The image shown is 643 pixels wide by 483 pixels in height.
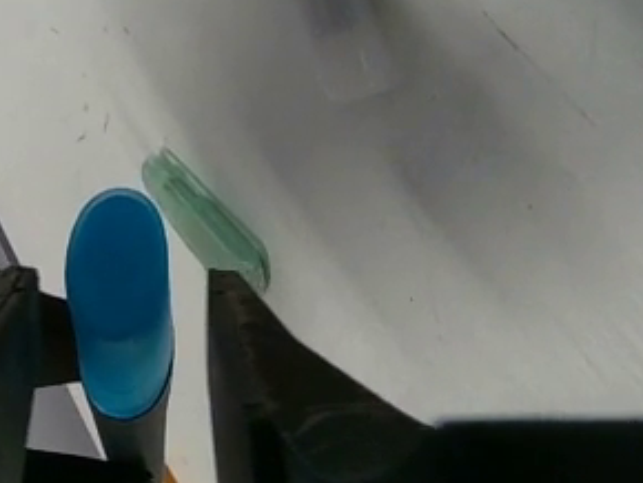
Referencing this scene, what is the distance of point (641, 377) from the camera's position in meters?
0.215

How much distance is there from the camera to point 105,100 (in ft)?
1.367

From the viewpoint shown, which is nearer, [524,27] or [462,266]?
[524,27]

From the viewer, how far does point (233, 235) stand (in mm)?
340

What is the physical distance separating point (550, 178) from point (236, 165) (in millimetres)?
146

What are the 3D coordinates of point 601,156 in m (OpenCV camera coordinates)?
(0.059, -0.019, 0.201)

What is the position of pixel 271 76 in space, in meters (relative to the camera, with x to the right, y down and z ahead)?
(-0.017, -0.055, 0.292)

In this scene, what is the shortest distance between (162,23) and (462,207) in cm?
16.0

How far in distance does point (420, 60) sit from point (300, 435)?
169mm

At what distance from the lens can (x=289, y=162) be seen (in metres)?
0.302

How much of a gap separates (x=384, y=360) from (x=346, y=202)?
0.177 feet

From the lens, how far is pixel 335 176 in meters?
0.282

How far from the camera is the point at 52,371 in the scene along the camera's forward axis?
0.649ft

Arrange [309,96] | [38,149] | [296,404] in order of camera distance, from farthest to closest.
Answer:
[38,149]
[309,96]
[296,404]

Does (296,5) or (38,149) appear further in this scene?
(38,149)

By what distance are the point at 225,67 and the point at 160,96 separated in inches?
2.37

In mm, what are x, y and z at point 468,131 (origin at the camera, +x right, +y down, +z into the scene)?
(36, -28, 229)

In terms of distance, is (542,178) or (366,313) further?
(366,313)

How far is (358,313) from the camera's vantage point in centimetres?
30.1

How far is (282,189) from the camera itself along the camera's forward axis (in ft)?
1.023

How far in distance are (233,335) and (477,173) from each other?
0.135m

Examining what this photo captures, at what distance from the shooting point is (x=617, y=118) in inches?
7.65

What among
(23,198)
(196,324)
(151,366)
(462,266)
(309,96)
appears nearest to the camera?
(151,366)
